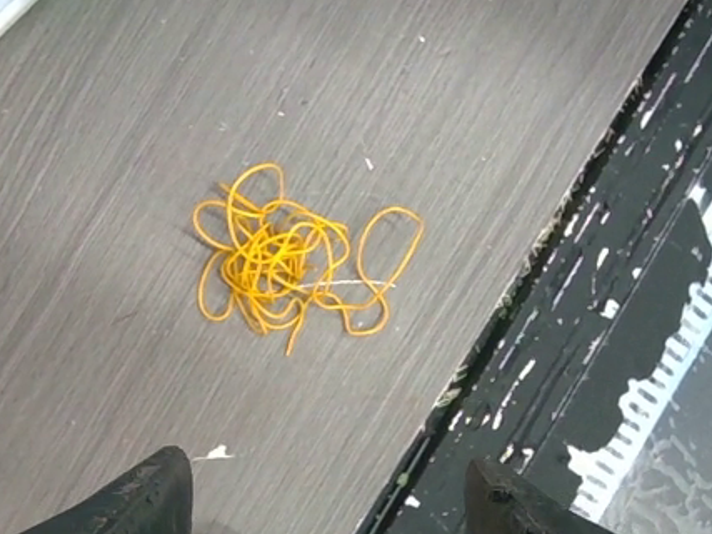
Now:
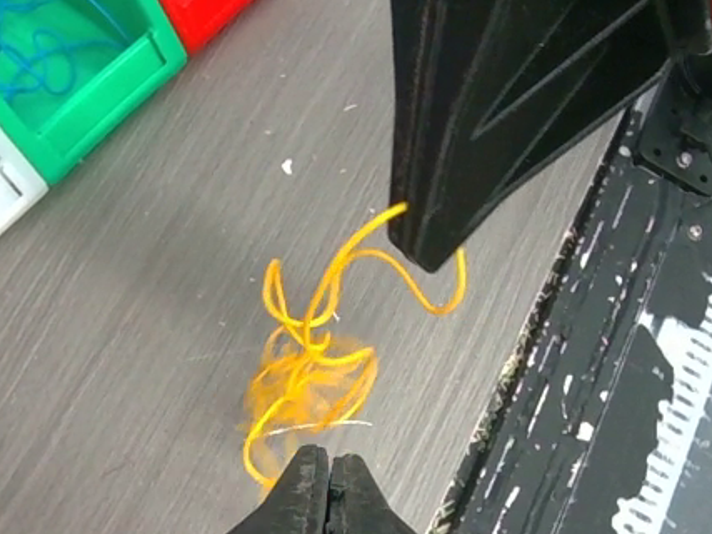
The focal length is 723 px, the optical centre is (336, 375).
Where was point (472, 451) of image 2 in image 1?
[494, 318]
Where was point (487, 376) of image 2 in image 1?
[521, 243]
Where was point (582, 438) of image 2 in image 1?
[606, 315]
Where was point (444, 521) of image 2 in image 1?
[455, 385]
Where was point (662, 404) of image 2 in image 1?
[694, 286]
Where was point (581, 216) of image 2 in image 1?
[653, 65]
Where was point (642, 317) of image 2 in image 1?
[694, 191]
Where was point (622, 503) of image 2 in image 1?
[633, 383]
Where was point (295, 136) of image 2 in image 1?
out of view
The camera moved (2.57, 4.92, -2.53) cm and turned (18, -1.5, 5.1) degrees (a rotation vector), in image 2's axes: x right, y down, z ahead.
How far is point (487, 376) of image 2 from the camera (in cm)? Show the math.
Match in image 1: (521, 243)
Lens distortion: small
Without the rotation = (521, 243) rotated by (-18, 1.5, -5.1) degrees = (537, 455)
Shift in y = 455 - 376 = 79 px
Pixels from centre = 455 - 375 = 80 px
Depth = (focal length * move down - pixels from centre * move ahead) / shift = (723 * 4.92 - 80 * (-2.53)) / 79 = (3557.16 - (-202.4)) / 79 = 3759.56 / 79 = 47.6 cm
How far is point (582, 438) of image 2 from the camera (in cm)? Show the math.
Match in image 1: (606, 315)
Lens distortion: small
Without the rotation = (606, 315) rotated by (-18, 1.5, -5.1) degrees = (637, 520)
Shift in y = 520 - 438 = 82 px
Pixels from centre = 520 - 375 = 145 px
Depth = (focal length * move down - pixels from centre * move ahead) / shift = (723 * 4.92 - 145 * (-2.53)) / 82 = (3557.16 - (-366.85)) / 82 = 3924.01 / 82 = 47.9 cm
